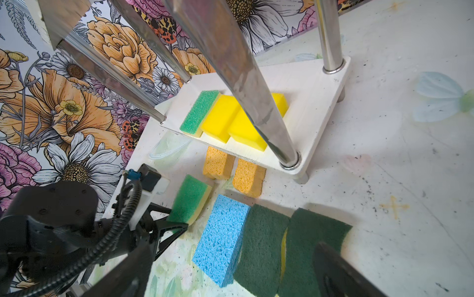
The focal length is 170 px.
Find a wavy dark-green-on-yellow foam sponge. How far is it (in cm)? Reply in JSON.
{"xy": [257, 272], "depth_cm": 23.5}
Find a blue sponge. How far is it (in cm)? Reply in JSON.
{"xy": [216, 255], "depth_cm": 27.6}
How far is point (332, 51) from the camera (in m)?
0.236
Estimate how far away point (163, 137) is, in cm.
64.5
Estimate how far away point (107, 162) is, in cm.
73.6
